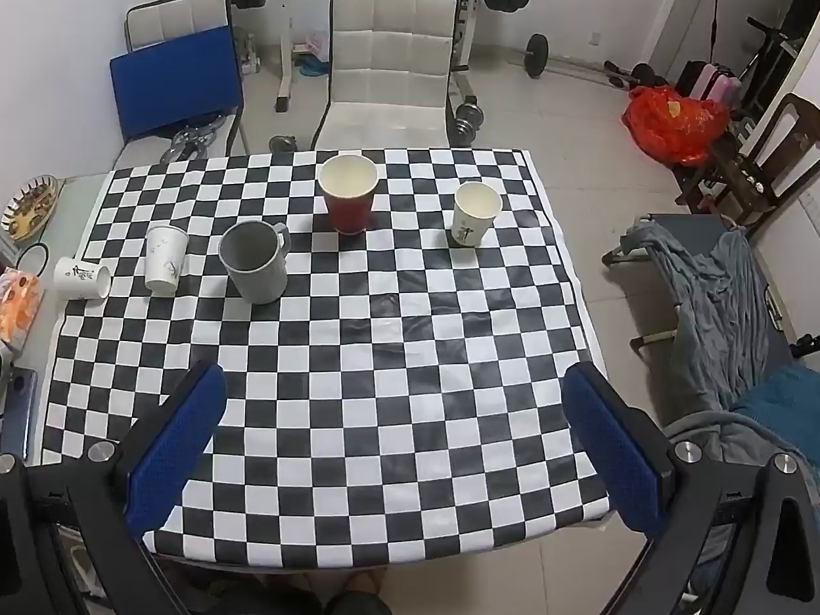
Prompt: What vertical direction in the picture is the checkered cloth at 394,421 from the white printed cup at 76,278, up or down?
a: up
b: down
Response: b

Prompt: With the grey mug as the goal, is the required motion of the checkered cloth at 394,421 to the left or to the right in the image?
a: left
b: right
Response: a

Prompt: The red paper cup at 350,175 doesn't move. Which way, right or left, does the white paper cup at 478,204 need to travel in the image to reach it?
a: right
b: left
Response: b

